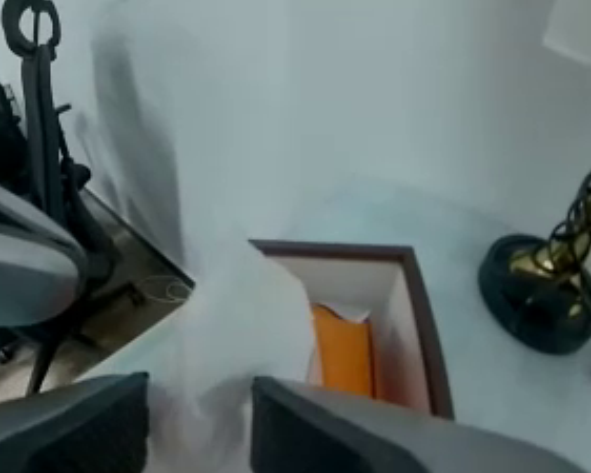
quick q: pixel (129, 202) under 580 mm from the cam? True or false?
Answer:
false
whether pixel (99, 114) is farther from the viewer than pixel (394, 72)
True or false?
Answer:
true
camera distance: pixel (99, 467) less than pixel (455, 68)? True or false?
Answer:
true
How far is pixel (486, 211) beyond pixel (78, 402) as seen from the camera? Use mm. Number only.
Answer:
327
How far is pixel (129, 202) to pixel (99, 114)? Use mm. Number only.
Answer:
443
